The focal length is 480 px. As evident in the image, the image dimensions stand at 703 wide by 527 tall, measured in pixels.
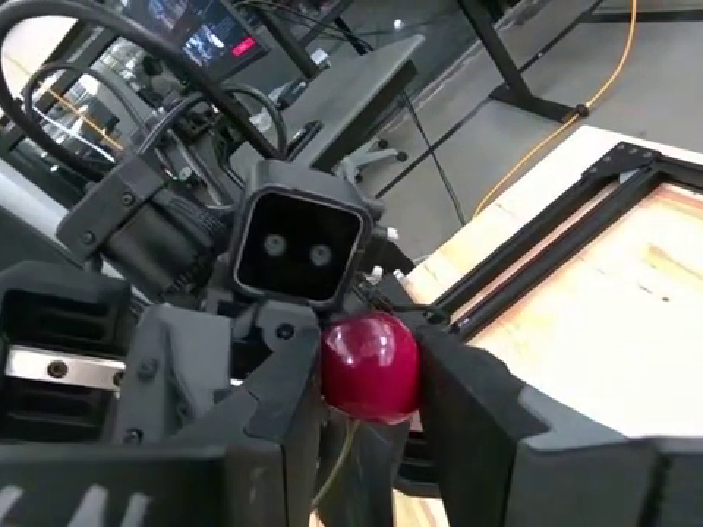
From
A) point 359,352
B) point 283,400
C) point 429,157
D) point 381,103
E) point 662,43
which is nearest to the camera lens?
point 283,400

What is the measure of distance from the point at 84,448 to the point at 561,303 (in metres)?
0.540

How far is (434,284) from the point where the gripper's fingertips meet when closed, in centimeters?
56.2

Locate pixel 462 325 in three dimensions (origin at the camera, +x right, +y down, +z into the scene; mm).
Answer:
(129, 73, 565)

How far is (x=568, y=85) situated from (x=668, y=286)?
7.394 feet

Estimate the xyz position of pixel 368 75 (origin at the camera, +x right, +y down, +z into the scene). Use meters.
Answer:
(0.037, -0.427, 1.077)

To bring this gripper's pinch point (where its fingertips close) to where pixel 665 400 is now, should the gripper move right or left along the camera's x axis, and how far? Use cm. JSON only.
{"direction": "right", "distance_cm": 23.9}

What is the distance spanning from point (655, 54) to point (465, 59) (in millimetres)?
1568

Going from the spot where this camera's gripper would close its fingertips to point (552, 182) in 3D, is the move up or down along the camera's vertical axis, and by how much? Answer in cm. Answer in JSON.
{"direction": "up", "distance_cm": 12.7}

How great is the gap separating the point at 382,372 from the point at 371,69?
3.619 ft

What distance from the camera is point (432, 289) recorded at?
2.151 feet

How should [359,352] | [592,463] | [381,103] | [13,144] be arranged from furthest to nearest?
[13,144]
[381,103]
[359,352]
[592,463]

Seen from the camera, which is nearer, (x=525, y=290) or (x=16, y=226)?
(x=525, y=290)

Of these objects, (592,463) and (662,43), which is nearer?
(592,463)

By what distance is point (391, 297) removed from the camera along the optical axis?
63.7 cm

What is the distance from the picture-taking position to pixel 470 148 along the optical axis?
2.599 meters

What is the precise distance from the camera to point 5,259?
2.771 m

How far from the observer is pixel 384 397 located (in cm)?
9.7

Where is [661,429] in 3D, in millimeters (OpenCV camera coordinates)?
(234, 126, 367)

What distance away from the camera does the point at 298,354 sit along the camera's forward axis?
0.087 metres

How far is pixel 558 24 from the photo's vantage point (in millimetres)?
2897

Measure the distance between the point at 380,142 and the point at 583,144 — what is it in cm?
268.5

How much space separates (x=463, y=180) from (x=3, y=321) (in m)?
2.440

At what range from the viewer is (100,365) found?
0.496 ft

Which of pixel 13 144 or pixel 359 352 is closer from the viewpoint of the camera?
pixel 359 352

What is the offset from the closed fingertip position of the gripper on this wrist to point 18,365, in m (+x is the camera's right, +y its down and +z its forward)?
(-0.108, 0.013, 0.031)

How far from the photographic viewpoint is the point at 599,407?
408 millimetres
